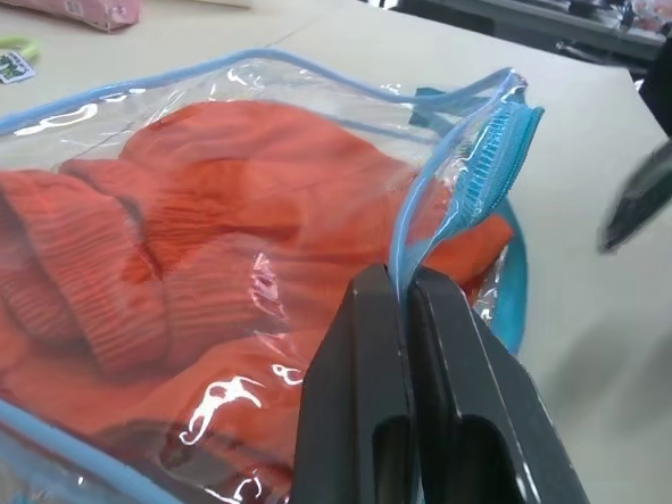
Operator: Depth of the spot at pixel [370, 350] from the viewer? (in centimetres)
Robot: 6.4 cm
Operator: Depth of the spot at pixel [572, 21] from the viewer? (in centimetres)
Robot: 91.2 cm
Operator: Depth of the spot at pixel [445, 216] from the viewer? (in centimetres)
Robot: 10.1 cm
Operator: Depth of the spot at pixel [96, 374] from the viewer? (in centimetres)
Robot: 11.7 cm
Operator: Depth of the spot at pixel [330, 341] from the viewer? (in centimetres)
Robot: 7.0 cm
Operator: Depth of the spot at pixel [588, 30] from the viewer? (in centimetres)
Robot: 91.3 cm
